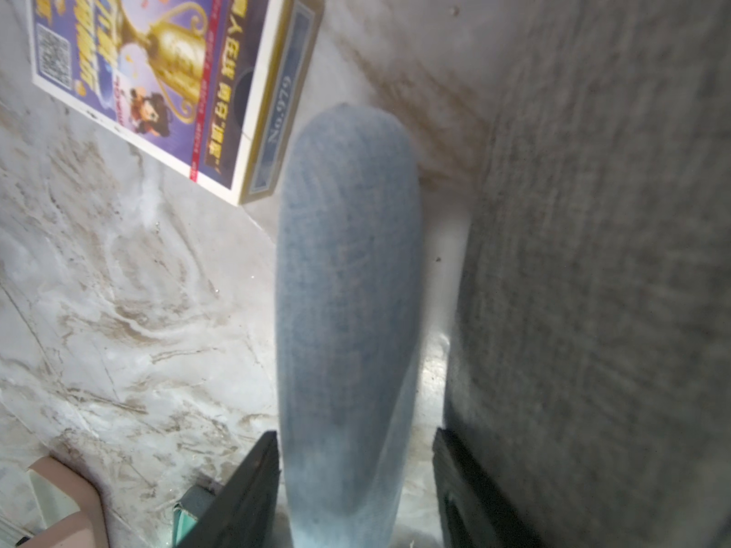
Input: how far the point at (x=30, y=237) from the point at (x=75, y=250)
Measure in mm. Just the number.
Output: 34
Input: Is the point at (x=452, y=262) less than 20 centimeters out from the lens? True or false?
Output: True
